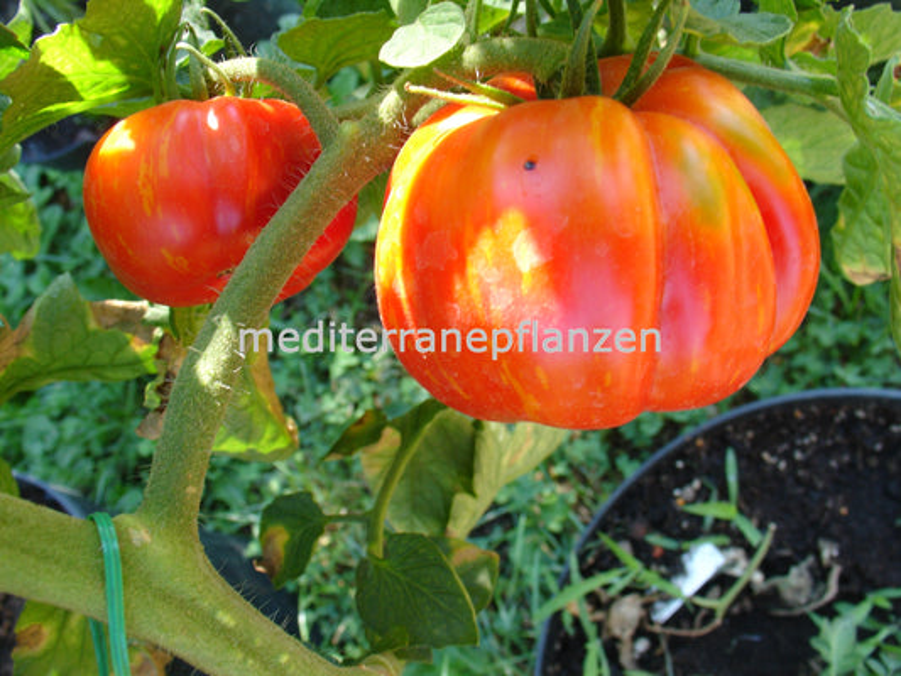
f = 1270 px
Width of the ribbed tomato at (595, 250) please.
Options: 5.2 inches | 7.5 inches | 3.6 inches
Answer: 3.6 inches
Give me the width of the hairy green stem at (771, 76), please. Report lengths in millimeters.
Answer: 5 millimeters
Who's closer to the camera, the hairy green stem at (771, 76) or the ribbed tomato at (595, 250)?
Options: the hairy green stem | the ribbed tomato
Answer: the ribbed tomato
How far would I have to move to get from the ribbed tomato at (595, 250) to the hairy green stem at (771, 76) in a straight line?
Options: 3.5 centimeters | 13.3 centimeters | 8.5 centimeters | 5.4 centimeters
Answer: 8.5 centimeters
